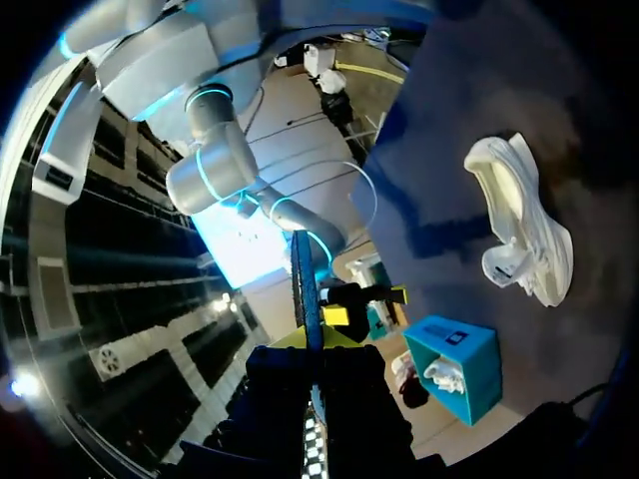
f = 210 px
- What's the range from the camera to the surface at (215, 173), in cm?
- The surface at (215, 173) sits about 33.3 centimetres away.
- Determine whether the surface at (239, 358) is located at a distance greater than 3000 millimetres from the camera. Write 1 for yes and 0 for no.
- 1
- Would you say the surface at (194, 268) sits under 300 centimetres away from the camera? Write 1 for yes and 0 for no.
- 0
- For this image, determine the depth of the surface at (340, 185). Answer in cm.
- It's about 226.4 centimetres away.
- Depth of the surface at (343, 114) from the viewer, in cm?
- The camera is 202.2 centimetres from the surface at (343, 114).
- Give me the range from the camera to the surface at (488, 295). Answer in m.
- About 0.378 metres.
